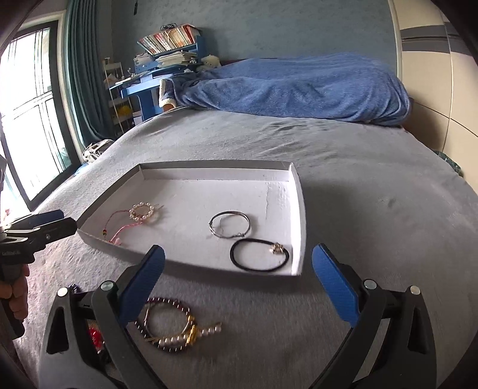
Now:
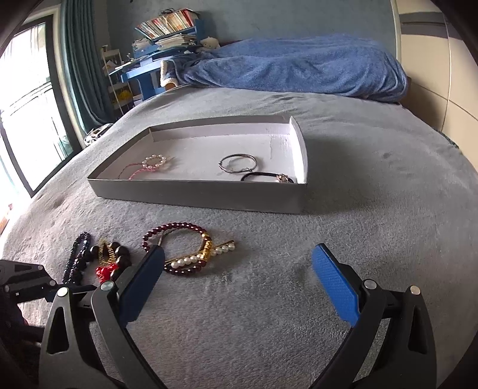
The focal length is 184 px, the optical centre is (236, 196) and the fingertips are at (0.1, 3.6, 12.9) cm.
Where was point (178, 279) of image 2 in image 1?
[166, 355]
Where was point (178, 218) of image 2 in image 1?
[164, 290]
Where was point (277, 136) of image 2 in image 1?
[274, 184]
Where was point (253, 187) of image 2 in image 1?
[242, 275]
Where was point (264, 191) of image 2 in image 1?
[254, 280]
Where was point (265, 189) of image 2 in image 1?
[255, 279]
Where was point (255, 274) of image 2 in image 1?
[240, 358]
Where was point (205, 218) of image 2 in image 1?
[192, 293]
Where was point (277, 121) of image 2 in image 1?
[276, 167]
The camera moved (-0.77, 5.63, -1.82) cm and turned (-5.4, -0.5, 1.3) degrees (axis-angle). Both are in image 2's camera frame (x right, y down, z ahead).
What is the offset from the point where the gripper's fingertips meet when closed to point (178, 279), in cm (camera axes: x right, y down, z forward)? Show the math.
Match in image 1: (166, 355)
Lens distortion: too large to triangulate
Estimated depth: about 13.1 cm
Right of the camera: about -4.6 cm
Down from the camera: about 6.6 cm
Offset = (right, down, depth) - fingertips = (-4.6, 6.6, 13.1) - (0.1, 3.6, 12.9) = (-4.7, 3.0, 0.2) cm
Between the fingers? no
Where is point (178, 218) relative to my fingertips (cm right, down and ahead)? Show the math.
Match in image 1: (164, 290)
Lens distortion: too large to triangulate
Estimated depth: about 18.3 cm
Right of the camera: about -6.0 cm
Down from the camera: about 2.3 cm
Offset = (right, down, depth) - fingertips = (-6.0, 2.3, 18.3) - (0.1, 3.6, 12.9) = (-6.1, -1.3, 5.4) cm
Between the fingers? no
